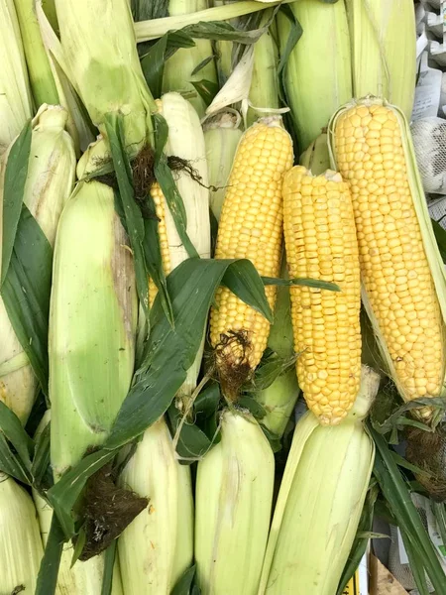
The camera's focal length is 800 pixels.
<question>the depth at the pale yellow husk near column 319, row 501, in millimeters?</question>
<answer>550</answer>
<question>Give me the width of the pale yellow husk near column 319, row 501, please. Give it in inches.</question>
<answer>2.2</answer>
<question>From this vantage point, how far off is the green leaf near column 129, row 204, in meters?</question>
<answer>0.511</answer>
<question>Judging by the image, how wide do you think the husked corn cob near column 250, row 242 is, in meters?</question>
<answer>0.041</answer>
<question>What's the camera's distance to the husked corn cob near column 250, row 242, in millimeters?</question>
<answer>526</answer>
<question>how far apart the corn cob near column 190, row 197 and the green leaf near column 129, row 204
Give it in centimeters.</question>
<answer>4.7</answer>
